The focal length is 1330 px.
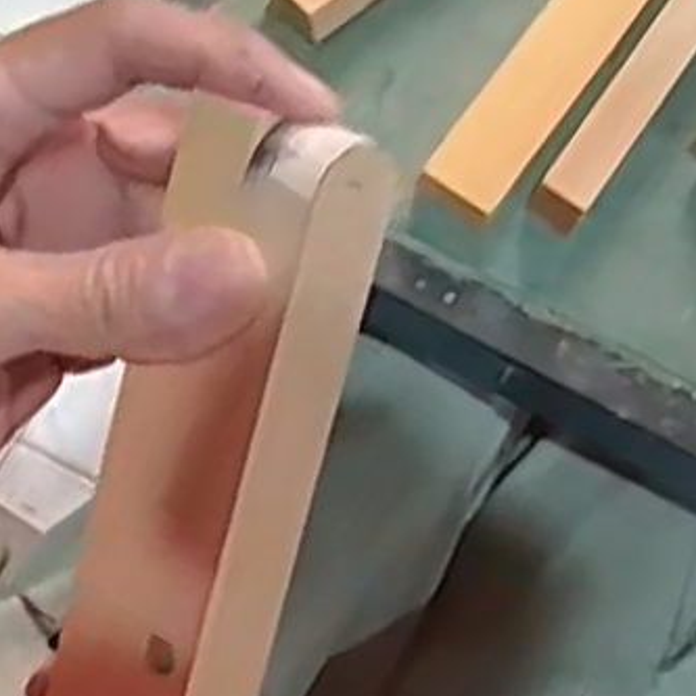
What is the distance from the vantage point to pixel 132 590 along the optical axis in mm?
257

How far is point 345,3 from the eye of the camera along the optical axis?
1.401ft

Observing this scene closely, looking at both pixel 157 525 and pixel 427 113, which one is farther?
pixel 427 113

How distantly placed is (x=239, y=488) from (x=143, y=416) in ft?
0.082

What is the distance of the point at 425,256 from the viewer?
1.387 ft

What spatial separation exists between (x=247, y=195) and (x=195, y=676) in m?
0.090

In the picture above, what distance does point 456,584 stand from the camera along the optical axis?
1.696 feet

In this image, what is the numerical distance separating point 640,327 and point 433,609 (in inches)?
6.06

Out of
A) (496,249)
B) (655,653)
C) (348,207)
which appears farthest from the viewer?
(655,653)

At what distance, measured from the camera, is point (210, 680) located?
0.255m

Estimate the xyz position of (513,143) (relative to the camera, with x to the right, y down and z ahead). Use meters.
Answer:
(0.051, -0.064, 0.414)

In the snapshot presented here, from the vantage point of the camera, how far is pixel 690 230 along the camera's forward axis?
431 mm

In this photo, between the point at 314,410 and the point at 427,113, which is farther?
the point at 427,113

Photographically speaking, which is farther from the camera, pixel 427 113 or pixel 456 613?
pixel 456 613

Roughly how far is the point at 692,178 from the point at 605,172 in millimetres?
45

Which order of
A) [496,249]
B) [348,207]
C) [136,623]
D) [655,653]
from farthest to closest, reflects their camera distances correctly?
[655,653] > [496,249] > [136,623] > [348,207]

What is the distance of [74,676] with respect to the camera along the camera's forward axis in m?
0.267

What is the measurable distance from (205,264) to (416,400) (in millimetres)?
270

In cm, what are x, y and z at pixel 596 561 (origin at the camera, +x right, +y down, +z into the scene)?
(8.9, 7.6, 49.0)

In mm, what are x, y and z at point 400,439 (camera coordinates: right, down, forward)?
(19, 33, 490)

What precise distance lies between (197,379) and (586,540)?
28.4 centimetres

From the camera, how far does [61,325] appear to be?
0.229 metres

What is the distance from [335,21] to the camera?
0.429 metres
